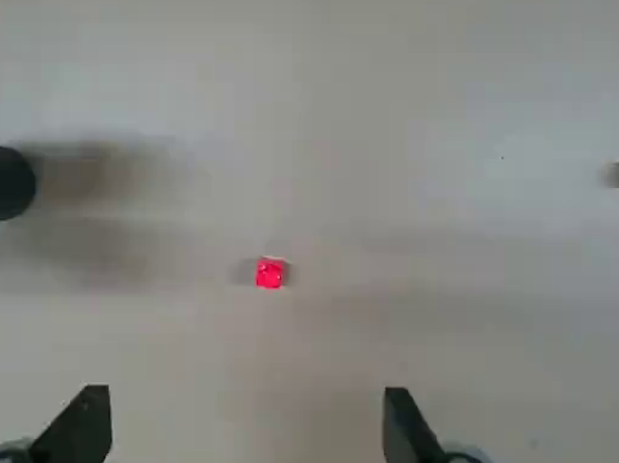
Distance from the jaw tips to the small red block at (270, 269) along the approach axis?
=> 41.5 cm
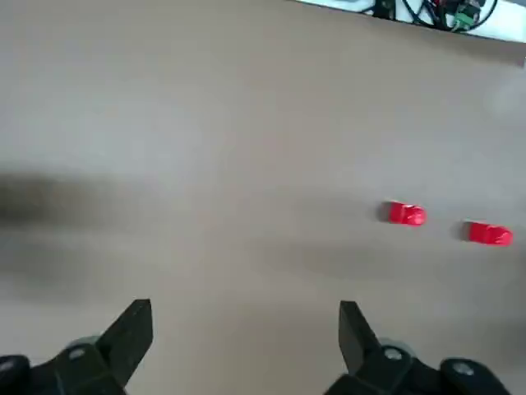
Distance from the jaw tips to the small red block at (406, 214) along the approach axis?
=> 34.5 cm
